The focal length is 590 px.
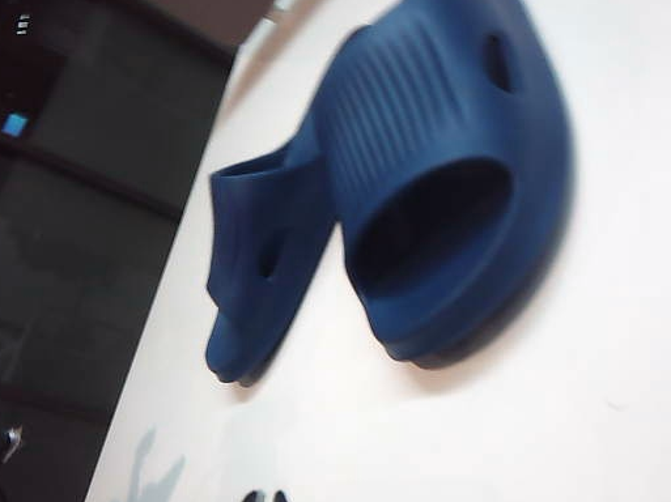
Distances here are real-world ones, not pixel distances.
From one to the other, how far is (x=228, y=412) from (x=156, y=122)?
3.098 metres

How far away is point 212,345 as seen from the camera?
43.0 centimetres

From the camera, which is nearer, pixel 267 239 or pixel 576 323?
pixel 576 323

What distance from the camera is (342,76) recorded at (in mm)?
282

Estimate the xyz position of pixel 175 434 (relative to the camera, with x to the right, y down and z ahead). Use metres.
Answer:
(-0.145, 0.167, 0.532)

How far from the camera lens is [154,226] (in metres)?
3.120

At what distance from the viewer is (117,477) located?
2.131 feet

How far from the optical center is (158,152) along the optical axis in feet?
10.670

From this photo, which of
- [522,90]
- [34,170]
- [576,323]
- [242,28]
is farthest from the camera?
[34,170]

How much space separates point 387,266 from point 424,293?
39 mm

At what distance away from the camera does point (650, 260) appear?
7.58 inches

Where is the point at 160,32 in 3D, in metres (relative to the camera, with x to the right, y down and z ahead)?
(-1.009, -1.259, 3.468)

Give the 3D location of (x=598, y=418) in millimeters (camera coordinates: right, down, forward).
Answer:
(81, 52, 183)

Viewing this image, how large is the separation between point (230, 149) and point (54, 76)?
106.19 inches

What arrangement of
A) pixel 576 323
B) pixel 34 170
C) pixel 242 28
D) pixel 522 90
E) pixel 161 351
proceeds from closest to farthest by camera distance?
pixel 576 323, pixel 522 90, pixel 161 351, pixel 242 28, pixel 34 170

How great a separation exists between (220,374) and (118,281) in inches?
106.54

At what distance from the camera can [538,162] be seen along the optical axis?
0.748 ft

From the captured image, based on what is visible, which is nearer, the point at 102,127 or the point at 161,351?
the point at 161,351

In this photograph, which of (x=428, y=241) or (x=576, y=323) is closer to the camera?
(x=576, y=323)

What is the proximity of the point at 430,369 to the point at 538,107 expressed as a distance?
11.7 centimetres

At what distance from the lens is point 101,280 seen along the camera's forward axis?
288.9 centimetres

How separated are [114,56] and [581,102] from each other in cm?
343.3

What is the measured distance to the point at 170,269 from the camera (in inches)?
33.33
